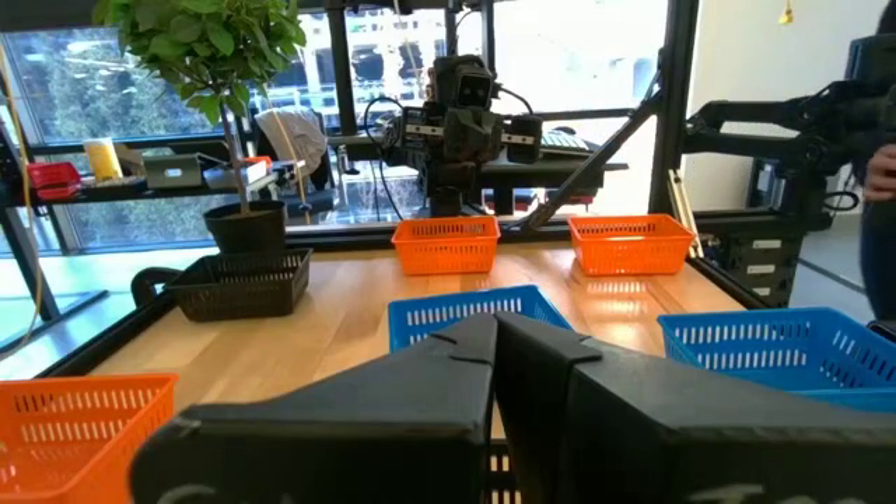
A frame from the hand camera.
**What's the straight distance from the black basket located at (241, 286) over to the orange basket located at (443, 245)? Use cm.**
27.7 cm

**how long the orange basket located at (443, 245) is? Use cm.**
14.7 cm

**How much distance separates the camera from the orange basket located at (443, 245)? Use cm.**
67.1 cm

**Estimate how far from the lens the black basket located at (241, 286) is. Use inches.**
22.0 in

